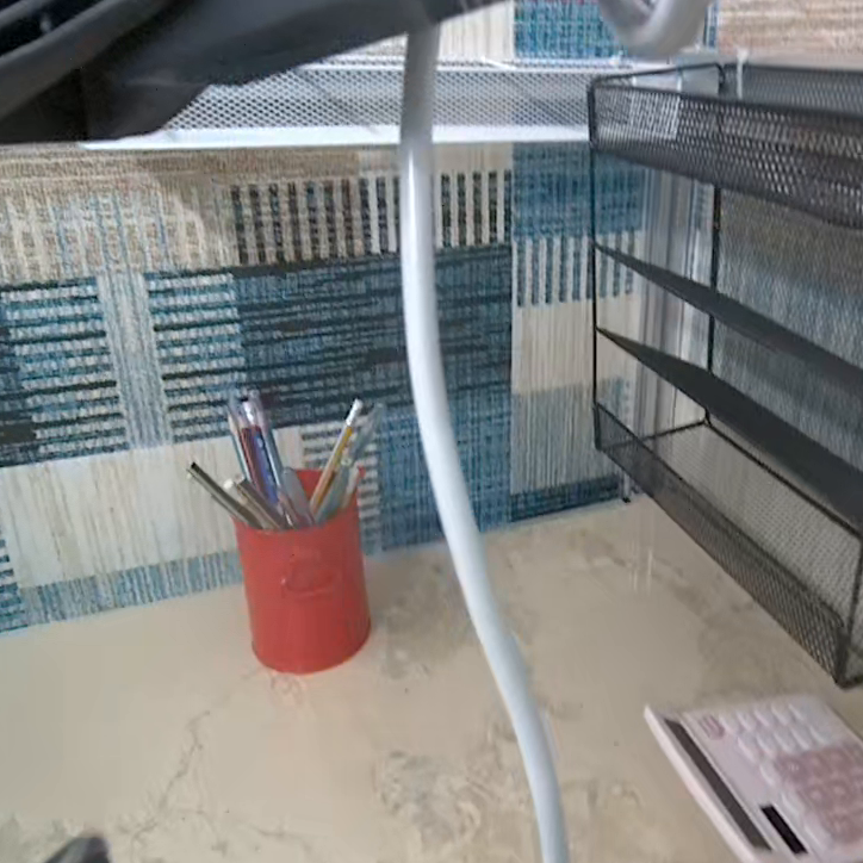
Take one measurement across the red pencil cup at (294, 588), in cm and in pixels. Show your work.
Actual size ≈ 8.4 cm
Endpoints: (246, 596), (362, 577)
Apparent size = √((362 − 246)² + (596 − 577)²) = 118 px
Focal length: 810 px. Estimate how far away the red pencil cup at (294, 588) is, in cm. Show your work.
Depth = focal length × actual size / apparent size = 810 × 8.4 / 118 = 57.7 cm
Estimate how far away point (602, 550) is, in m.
0.755
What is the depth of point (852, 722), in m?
0.561
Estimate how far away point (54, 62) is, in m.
0.143
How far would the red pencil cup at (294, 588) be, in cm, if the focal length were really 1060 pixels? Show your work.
Depth = focal length × actual size / apparent size = 1060 × 8.4 / 118 = 75.5 cm
